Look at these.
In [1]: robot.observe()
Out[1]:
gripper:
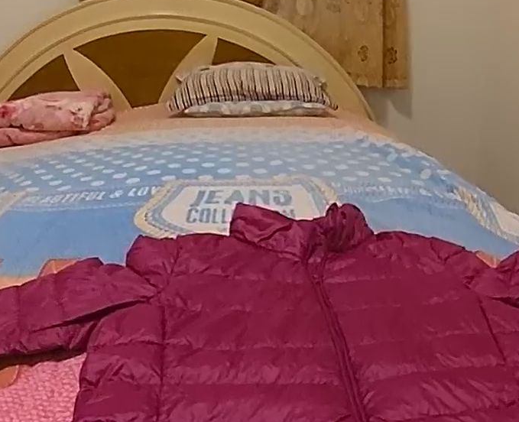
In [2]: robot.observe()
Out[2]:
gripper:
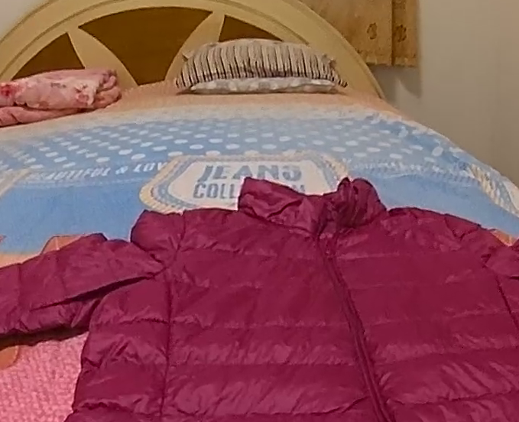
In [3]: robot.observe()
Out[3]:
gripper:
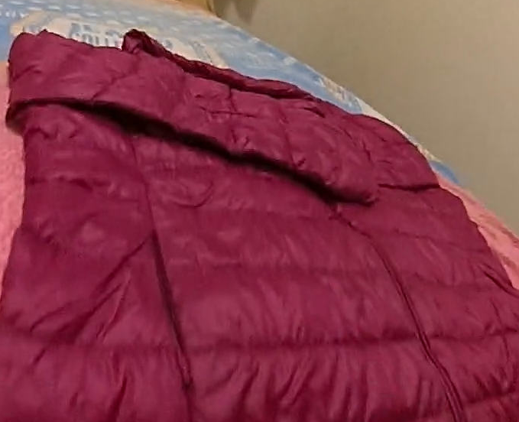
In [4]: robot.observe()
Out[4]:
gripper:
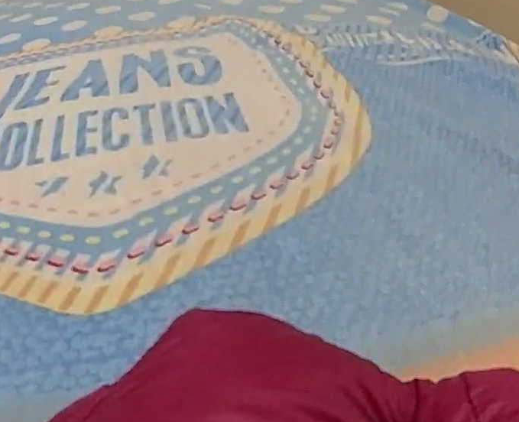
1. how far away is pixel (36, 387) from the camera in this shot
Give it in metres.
0.13 meters
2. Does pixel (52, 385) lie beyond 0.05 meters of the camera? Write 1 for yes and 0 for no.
1
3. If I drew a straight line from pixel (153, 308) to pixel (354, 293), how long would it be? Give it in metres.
0.08 meters
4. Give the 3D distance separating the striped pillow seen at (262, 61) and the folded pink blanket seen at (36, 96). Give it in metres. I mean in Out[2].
0.74 meters
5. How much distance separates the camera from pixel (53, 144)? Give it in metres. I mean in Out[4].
0.25 meters
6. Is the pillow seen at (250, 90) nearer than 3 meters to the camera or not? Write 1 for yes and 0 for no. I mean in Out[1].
1
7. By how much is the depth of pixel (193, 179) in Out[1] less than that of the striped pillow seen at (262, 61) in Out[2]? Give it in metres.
0.71 meters
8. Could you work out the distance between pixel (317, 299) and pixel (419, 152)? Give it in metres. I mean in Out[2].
0.60 meters
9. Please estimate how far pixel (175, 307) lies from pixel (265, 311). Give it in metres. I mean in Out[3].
0.04 meters
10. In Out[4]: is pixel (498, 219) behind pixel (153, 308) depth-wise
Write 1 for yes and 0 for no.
1
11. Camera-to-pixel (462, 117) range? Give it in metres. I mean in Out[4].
0.30 meters
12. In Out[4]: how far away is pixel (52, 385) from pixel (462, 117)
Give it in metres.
0.29 meters
